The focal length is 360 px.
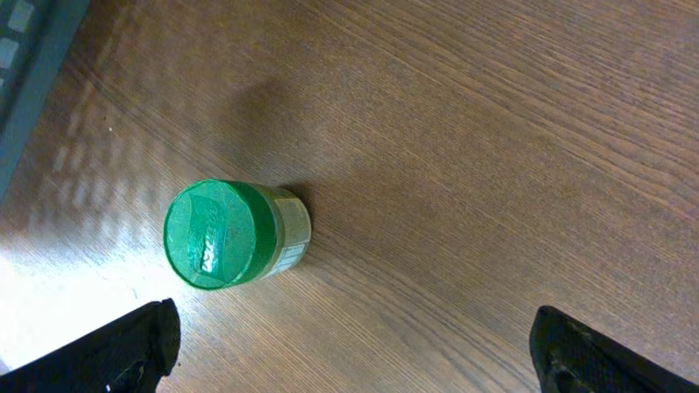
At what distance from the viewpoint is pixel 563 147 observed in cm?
23.0

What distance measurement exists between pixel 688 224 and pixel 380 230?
0.186 metres

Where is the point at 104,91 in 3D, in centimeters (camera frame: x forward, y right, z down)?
(35.4, -24.4, -10.5)

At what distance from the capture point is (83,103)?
1.188 feet

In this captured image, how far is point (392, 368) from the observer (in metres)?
0.254

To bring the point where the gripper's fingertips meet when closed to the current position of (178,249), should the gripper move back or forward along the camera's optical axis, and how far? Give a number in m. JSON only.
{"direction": "forward", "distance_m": 0.119}

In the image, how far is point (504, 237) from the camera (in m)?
0.237

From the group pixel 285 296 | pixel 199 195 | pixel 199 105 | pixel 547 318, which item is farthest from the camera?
pixel 199 105

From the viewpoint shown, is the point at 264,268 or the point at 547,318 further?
the point at 264,268

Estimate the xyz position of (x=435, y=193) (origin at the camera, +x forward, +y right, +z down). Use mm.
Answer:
(252, 63, -1)

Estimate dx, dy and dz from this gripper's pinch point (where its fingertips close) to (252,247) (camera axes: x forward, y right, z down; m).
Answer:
(0.105, -0.052, -0.006)

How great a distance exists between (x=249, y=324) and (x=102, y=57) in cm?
30.7

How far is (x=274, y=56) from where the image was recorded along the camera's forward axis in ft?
0.977

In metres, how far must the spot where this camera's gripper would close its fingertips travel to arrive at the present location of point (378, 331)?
0.178

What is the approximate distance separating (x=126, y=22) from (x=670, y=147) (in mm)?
462

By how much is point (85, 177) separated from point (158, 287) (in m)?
0.143

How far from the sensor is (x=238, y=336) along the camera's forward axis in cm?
29.4

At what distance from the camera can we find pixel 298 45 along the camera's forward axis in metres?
0.292

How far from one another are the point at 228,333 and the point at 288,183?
13.6 centimetres

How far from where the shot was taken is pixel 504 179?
0.785 feet

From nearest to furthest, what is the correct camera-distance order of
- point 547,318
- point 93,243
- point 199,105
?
point 547,318
point 199,105
point 93,243

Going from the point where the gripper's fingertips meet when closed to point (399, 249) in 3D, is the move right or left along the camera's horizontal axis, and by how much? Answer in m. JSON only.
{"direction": "right", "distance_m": 0.039}

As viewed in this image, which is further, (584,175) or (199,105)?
(199,105)

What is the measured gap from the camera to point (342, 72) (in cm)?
27.9

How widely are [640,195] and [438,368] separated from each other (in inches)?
6.69

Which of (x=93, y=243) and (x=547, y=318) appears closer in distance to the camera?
(x=547, y=318)

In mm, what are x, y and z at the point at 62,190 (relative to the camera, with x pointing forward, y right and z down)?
(364, -294, -5)
